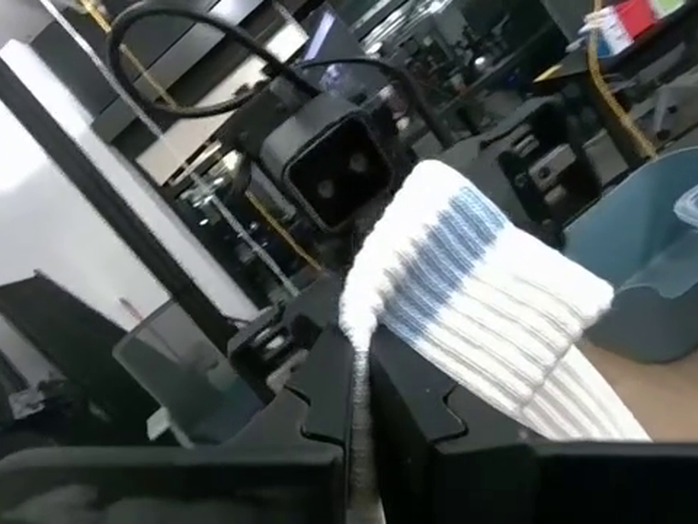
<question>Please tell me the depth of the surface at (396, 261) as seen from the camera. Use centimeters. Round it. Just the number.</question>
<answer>11</answer>
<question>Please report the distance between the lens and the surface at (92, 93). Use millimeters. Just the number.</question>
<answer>3503</answer>
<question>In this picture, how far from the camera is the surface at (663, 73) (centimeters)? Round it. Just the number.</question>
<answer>332</answer>
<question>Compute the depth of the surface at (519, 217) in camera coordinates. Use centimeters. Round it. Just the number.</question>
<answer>20</answer>
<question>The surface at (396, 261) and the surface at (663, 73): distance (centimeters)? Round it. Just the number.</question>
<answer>406</answer>
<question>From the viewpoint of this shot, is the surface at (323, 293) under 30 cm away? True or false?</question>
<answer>True</answer>
